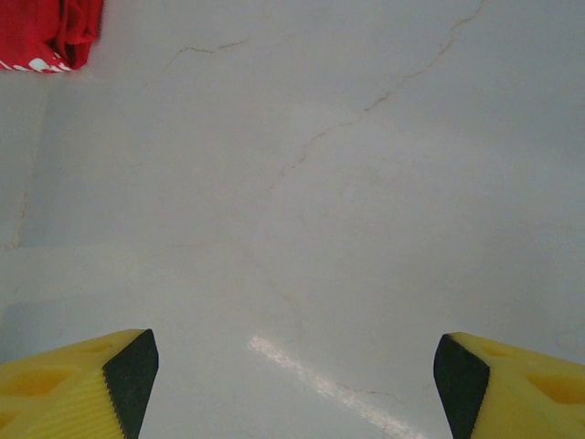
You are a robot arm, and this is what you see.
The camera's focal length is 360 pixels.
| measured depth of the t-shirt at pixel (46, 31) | 343 millimeters |
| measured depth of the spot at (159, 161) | 316 millimeters |
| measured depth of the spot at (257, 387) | 258 millimeters |
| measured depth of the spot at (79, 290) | 370 millimeters |
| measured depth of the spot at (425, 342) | 204 millimeters |
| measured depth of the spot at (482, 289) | 191 millimeters |
